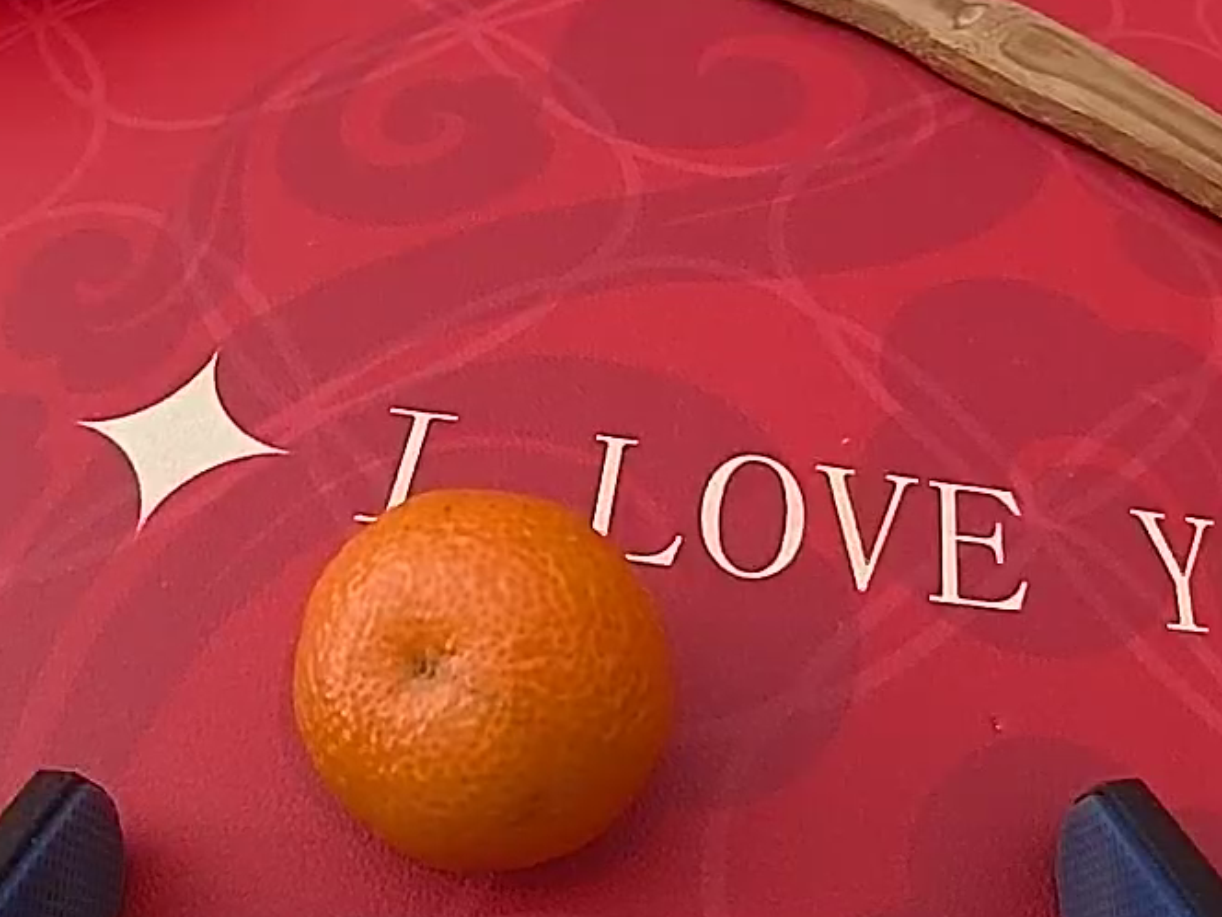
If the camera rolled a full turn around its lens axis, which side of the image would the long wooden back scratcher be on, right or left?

right

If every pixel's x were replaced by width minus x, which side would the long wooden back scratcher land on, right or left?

left

